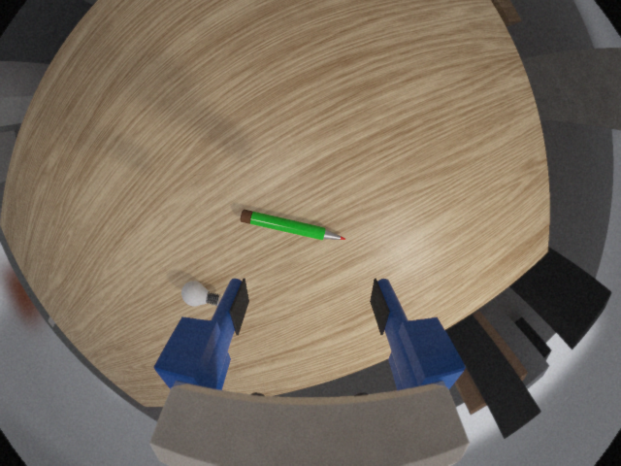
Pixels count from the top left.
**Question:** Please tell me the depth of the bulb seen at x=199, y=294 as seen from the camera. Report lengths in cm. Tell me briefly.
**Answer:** About 25.4 centimetres from the camera.

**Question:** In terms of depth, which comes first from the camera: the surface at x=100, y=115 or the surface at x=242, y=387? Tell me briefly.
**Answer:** The surface at x=100, y=115, by the look of it.

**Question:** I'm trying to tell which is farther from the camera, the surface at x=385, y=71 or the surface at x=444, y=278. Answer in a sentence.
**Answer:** That would be the surface at x=444, y=278.

